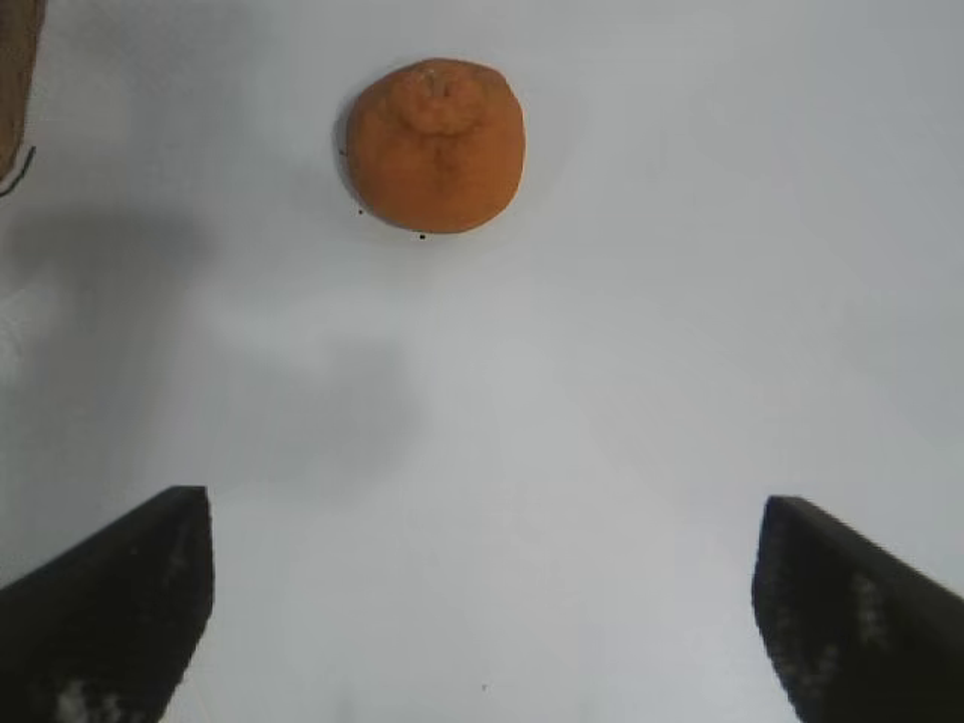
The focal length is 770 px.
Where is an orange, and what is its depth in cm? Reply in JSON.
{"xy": [436, 145], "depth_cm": 28.1}
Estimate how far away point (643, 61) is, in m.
0.323
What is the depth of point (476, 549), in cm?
31.7
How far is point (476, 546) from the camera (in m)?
0.317
